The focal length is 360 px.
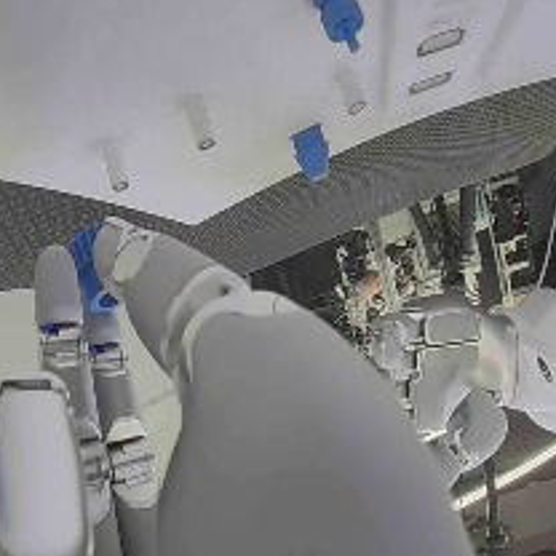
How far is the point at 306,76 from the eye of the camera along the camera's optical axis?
174mm

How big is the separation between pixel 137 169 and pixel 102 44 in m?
0.089

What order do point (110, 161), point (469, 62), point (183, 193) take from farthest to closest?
point (183, 193), point (469, 62), point (110, 161)

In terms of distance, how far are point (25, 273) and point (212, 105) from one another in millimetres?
178

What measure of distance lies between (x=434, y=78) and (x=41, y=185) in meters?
0.213

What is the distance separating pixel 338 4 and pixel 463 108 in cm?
21.2

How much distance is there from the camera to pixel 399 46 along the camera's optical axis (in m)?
0.158

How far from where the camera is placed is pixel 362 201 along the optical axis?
479 mm

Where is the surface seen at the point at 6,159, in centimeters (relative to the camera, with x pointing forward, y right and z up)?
(12.1, -10.8, 4.6)

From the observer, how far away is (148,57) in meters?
0.119

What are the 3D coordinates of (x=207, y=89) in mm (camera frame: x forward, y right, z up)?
(152, -28, 67)

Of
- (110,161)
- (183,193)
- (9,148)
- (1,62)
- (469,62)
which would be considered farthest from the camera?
(183,193)

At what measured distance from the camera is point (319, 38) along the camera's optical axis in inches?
5.89

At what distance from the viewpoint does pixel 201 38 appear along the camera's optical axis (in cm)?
12.3

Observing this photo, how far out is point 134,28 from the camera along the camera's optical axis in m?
0.104

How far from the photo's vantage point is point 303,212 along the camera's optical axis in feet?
1.404

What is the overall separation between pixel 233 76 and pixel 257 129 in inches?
2.12

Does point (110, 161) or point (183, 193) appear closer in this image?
point (110, 161)

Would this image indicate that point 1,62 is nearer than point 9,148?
Yes

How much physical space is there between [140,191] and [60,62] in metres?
0.115

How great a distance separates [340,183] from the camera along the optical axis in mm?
373

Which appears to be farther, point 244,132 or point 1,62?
point 244,132

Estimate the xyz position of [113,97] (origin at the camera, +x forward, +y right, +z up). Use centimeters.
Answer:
(12.8, -6.0, 6.0)
